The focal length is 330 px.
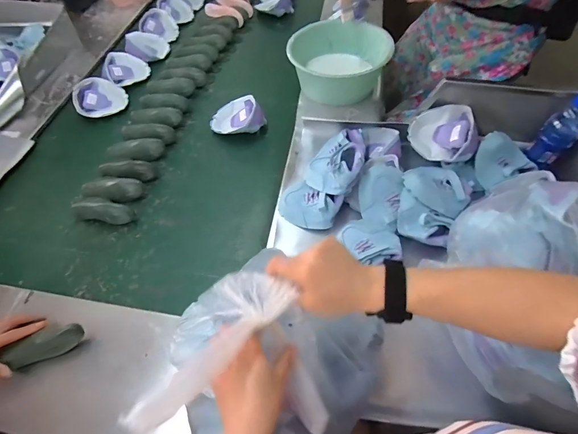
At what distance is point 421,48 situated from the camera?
1102 mm

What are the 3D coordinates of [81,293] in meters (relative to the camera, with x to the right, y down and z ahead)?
(-0.465, 0.171, 0.738)

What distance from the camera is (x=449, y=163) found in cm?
76.8

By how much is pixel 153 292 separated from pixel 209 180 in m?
0.341

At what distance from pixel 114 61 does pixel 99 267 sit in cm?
78.1

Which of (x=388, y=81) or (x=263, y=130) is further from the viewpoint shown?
(x=388, y=81)

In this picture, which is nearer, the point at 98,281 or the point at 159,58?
the point at 98,281

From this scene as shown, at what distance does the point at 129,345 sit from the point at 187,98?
76.9cm

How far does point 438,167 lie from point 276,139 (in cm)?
46.3

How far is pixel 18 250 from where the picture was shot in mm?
819

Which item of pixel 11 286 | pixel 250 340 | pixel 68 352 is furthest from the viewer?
pixel 11 286

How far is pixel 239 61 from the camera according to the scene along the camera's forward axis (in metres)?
1.261

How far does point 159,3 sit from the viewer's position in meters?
1.367

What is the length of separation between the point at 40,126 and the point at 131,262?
63.3 cm

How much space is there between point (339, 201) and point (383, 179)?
0.110 metres

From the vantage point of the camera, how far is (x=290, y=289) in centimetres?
37.2

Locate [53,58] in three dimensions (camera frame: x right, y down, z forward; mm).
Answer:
(-836, -563, 1173)

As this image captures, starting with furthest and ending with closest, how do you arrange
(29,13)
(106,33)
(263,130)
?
(106,33)
(29,13)
(263,130)

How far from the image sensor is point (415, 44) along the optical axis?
3.754 ft

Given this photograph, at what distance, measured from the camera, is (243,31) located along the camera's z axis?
53.03 inches

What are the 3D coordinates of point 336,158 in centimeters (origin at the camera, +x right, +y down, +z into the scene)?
(10.6, -13.1, 73.9)

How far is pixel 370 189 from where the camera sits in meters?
0.756

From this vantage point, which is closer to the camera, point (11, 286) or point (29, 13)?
point (11, 286)
